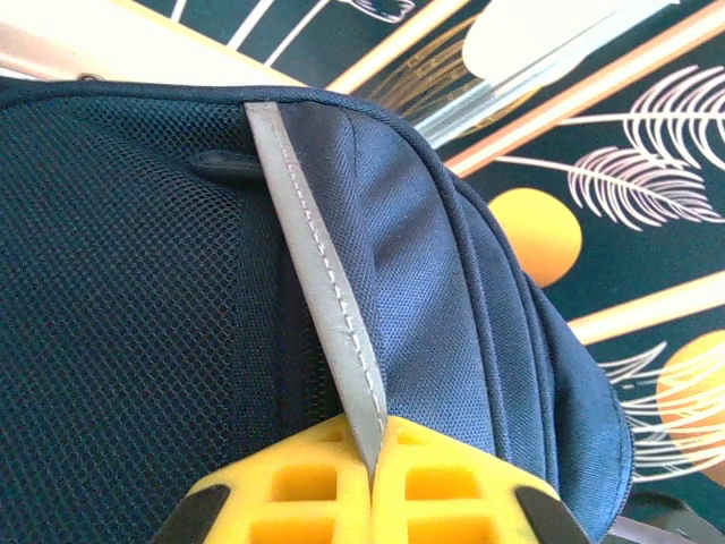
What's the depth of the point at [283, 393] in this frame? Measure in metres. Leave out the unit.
0.097
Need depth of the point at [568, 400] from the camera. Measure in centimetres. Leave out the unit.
14.0
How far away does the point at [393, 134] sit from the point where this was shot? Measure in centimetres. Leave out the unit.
13.1
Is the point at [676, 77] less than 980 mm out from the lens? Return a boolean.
true
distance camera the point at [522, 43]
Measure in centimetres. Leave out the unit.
69.2
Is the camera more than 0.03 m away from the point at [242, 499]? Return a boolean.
true
